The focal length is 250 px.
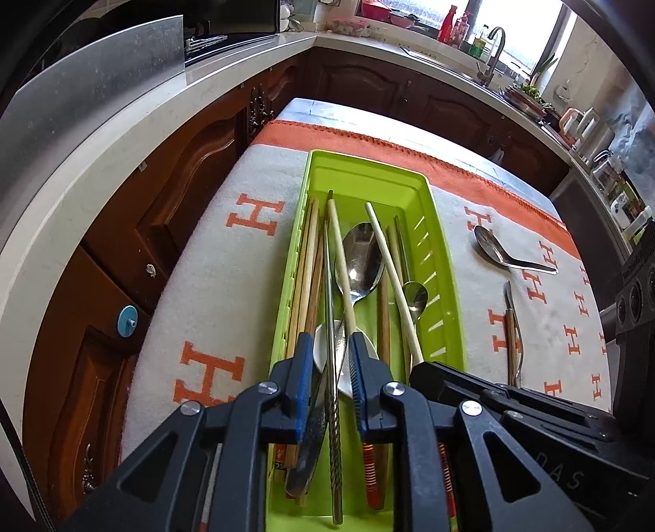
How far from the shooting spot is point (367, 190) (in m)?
0.24

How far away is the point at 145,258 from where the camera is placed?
230 millimetres

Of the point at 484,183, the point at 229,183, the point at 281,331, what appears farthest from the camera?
the point at 484,183

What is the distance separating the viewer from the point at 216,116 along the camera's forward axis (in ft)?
0.91

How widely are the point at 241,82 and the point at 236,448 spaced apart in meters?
0.44

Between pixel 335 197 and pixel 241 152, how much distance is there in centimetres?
28.8

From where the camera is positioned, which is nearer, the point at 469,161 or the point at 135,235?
the point at 135,235

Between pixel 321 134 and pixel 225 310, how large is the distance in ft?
0.90

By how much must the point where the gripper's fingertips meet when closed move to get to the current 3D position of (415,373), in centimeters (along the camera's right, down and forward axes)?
(4.9, 1.7, -0.5)

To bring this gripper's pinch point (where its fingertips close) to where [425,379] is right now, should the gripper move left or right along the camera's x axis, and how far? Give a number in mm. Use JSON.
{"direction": "right", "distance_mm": 53}

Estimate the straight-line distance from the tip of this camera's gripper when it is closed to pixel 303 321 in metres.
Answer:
0.04

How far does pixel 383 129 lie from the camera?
366mm

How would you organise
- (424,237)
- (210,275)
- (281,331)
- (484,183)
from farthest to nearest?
(484,183), (424,237), (210,275), (281,331)

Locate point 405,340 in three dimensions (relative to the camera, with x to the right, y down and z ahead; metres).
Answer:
(0.059, 0.047, 0.177)

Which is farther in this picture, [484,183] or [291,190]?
[484,183]

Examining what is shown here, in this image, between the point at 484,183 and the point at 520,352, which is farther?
the point at 484,183

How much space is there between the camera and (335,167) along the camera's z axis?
22.5 centimetres

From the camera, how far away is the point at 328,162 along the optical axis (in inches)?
8.70

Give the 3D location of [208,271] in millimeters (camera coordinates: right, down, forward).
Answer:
(-93, -5, 185)

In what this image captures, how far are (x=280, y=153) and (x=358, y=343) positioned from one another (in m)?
0.25

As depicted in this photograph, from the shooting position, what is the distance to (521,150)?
2.142 ft

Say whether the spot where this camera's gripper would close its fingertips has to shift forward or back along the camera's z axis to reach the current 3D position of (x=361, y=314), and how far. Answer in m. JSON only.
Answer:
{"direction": "forward", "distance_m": 0.056}

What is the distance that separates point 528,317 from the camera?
0.22m

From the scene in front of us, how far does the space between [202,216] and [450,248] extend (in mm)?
253

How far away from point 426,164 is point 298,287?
0.28m

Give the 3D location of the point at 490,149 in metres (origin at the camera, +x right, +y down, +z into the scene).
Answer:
(0.617, -0.481, 0.703)

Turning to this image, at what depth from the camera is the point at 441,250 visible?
18.1 centimetres
